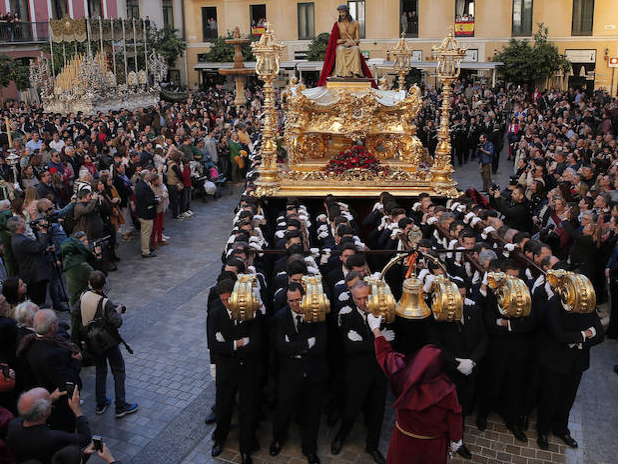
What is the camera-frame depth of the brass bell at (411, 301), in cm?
510.9
